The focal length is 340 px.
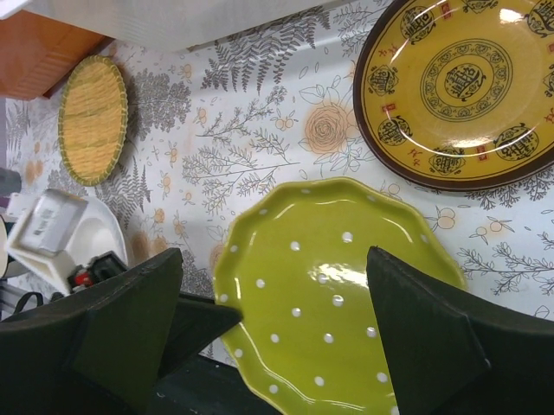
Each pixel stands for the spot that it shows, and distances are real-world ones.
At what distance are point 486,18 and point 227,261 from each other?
10.15 inches

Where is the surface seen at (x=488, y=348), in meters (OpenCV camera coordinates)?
(0.040, 0.026, 0.063)

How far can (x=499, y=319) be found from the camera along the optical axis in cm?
7.2

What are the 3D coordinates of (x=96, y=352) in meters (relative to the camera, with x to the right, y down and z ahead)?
(-0.042, 0.033, 0.079)

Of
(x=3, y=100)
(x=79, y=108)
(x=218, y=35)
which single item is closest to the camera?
(x=218, y=35)

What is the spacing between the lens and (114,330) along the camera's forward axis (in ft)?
0.286

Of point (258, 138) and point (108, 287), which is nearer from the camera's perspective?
point (108, 287)

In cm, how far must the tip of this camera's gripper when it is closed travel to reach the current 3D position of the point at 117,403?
8.0

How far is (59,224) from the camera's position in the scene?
0.230 meters

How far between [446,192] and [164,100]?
1.083ft

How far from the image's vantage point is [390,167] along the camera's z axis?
24.1 centimetres

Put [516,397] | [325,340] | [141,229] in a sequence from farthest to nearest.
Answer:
1. [141,229]
2. [325,340]
3. [516,397]

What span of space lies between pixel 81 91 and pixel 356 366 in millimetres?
509

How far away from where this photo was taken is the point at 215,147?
36.2 cm

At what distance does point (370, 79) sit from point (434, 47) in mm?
47

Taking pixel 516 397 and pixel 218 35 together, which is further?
pixel 218 35

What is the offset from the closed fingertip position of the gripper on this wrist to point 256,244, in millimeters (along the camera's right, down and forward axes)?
(-16, 9, 141)

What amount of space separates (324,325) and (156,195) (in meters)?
0.265

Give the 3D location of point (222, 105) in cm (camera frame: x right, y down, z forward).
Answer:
(-5.7, -11.1, 35.6)

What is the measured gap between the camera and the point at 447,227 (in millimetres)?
238

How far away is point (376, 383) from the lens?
9.88 inches

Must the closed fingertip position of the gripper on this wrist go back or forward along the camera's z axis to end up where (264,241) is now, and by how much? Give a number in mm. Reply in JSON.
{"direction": "forward", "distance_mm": 137}

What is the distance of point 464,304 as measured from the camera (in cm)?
8.3

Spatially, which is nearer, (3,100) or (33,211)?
(33,211)

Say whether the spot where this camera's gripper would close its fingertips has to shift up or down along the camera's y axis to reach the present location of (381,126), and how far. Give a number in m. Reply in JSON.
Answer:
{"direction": "up", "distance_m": 0.082}

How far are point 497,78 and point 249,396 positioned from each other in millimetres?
347

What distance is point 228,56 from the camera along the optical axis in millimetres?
350
